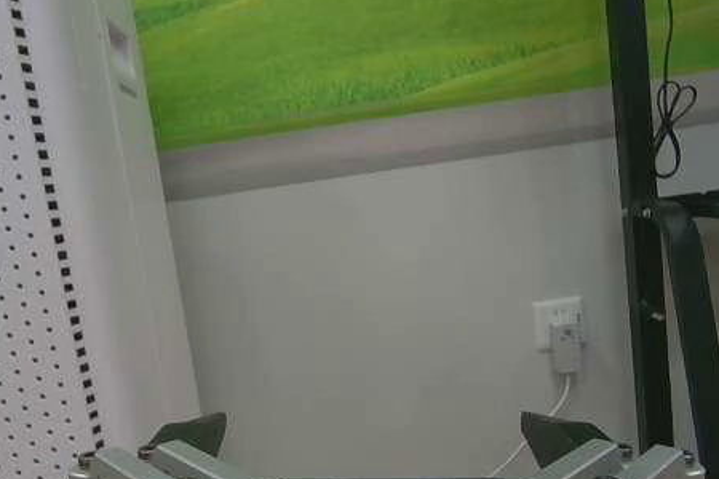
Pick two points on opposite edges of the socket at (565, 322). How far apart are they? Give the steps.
True span ~ 8.2 cm
Edge pixels: (535, 325), (584, 321)
Apparent span = sqrt((584 - 535)**2 + (325 - 321)**2) = 49 px
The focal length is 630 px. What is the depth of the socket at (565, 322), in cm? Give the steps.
Depth = focal length * true span / apparent span = 630 * 8.2 / 49 = 105.4 cm
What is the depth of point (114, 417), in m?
0.54
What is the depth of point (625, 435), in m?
1.10
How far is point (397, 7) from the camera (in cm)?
100.1
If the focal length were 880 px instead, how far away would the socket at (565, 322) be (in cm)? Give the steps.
Depth = focal length * true span / apparent span = 880 * 8.2 / 49 = 147.3 cm
